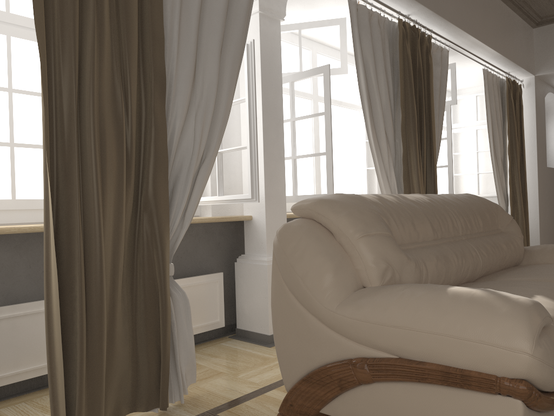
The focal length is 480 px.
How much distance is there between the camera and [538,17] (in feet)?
17.6

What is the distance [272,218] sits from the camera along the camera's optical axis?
3.08m

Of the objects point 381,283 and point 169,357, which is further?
point 169,357

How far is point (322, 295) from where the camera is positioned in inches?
69.3

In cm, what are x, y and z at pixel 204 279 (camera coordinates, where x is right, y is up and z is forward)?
(-45, -45, 299)

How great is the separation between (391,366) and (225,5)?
1783 millimetres

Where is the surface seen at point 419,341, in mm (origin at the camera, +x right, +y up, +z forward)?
(440, -413, 1485)

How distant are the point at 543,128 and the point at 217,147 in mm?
5077

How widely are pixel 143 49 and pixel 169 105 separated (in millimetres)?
258

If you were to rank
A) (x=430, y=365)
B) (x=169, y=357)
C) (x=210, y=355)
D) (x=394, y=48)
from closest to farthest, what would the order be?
(x=430, y=365) → (x=169, y=357) → (x=210, y=355) → (x=394, y=48)

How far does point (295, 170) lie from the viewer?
11.3 ft

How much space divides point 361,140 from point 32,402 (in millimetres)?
3558

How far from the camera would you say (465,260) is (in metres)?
2.26

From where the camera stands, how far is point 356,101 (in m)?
4.74

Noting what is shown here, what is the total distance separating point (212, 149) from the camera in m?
2.27

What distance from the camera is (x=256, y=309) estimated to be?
120 inches

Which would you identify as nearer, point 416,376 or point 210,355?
point 416,376

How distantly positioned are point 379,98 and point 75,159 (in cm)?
225

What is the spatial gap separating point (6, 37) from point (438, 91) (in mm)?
3185

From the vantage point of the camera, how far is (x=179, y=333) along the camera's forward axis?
6.94 ft

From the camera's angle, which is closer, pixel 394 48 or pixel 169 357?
pixel 169 357

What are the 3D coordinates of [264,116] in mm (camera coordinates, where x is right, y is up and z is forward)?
(-81, 578, 3044)

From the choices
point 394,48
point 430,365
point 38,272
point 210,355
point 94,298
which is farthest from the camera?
point 394,48
